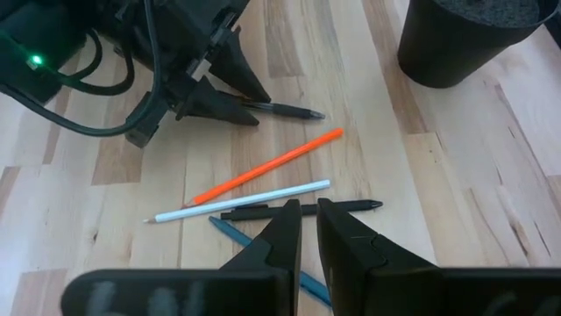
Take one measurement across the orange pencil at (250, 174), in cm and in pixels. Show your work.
Physical size ≈ 16.3 cm
Endpoints: (194, 202), (343, 130)
Apparent size = √((343 - 194)² + (202 - 130)²) = 165 px
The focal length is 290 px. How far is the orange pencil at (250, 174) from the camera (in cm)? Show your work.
Depth = focal length · physical size / apparent size = 290 · 16.3 / 165 = 28.6 cm
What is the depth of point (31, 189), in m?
0.269
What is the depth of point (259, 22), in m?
0.363
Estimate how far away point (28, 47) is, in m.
0.182
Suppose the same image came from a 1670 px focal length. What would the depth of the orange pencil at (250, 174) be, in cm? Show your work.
Depth = focal length · physical size / apparent size = 1670 · 16.3 / 165 = 165.0 cm
